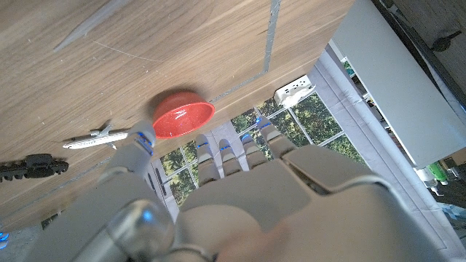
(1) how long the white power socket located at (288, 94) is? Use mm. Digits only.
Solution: 146
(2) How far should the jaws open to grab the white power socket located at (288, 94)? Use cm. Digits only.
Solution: 7.3
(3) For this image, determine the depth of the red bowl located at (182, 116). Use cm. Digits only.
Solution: 45.5
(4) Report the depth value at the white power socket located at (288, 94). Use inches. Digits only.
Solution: 25.8
